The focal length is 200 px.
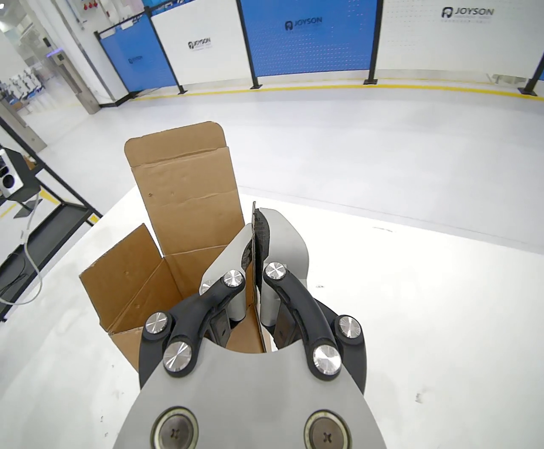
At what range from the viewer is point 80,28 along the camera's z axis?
8.768 feet

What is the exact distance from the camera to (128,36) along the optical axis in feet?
8.840

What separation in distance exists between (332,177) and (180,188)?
1.282m

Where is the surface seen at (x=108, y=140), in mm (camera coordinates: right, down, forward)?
(-1836, -1005, 2492)

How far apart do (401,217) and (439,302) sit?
37.29 inches

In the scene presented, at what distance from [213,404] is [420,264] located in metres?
0.340

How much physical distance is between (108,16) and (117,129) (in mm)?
1991

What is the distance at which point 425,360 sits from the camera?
218mm

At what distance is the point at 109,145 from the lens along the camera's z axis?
2.380 meters

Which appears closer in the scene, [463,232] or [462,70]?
[463,232]

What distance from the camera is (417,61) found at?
1.741 meters

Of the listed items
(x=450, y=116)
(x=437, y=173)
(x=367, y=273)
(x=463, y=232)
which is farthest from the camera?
(x=450, y=116)

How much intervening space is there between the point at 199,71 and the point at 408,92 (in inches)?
101.26

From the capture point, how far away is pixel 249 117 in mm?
2069

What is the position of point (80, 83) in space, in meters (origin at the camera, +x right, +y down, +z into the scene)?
(-2.861, -2.258, 3.158)

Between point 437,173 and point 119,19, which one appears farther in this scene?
point 119,19

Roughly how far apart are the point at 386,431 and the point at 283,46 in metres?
2.906

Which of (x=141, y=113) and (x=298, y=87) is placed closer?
(x=298, y=87)

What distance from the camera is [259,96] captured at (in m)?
2.366

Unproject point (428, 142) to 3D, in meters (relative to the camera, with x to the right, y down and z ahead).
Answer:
(1.190, -0.548, 1.314)

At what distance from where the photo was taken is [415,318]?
0.805ft

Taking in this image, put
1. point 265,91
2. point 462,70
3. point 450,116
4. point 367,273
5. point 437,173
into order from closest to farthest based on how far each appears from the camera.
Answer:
point 367,273 < point 437,173 < point 450,116 < point 462,70 < point 265,91

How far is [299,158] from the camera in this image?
4.861 feet
